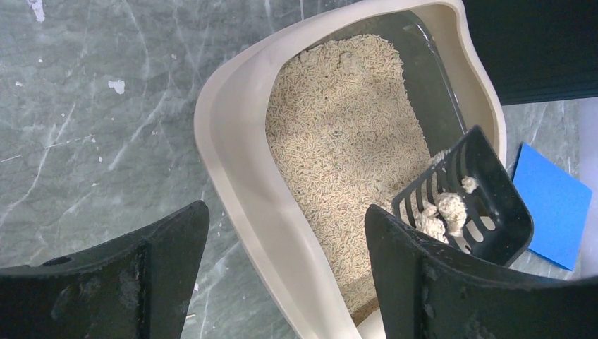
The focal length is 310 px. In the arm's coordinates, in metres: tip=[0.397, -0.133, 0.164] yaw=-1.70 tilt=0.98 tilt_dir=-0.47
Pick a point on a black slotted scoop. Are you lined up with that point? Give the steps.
Black slotted scoop: pixel (495, 239)
Where the gripper would land if it went straight down: (229, 193)
Gap right in the image ≈ 0.201 m
Gap up in the image ≈ -0.037 m
Image right, in the arm's axes = (cos(yaw), sin(yaw)) = (cos(-1.70), sin(-1.70)) = (-0.129, -0.992)
Image up, in the arm's axes = (-sin(yaw), cos(yaw)) = (0.992, -0.129)
Move = gap right × image right + gap up × image up = 0.201 × (-0.129, -0.992) + (-0.037) × (0.992, -0.129) = (-0.063, -0.195) m
Target = tip + move = (0.397, -0.133) + (-0.063, -0.195) = (0.334, -0.328) m
Distance to move = √((-0.063)² + (-0.195)²) = 0.205 m
Lined up (within 0.02 m)? 0.205 ≥ 0.02, so no
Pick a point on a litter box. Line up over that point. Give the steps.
Litter box: pixel (451, 94)
Where the gripper would land if it went straight down: (229, 193)
Gap right in the image ≈ 0.239 m
Gap up in the image ≈ 0.107 m
Image right, in the arm's axes = (cos(yaw), sin(yaw)) = (cos(-1.70), sin(-1.70)) = (-0.129, -0.992)
Image up, in the arm's axes = (-sin(yaw), cos(yaw)) = (0.992, -0.129)
Move = gap right × image right + gap up × image up = 0.239 × (-0.129, -0.992) + 0.107 × (0.992, -0.129) = (0.075, -0.251) m
Target = tip + move = (0.397, -0.133) + (0.075, -0.251) = (0.472, -0.384) m
Distance to move = √(0.075² + (-0.251)²) = 0.262 m
Lined up before the move (within 0.02 m)? 0.262 ≥ 0.02, so no
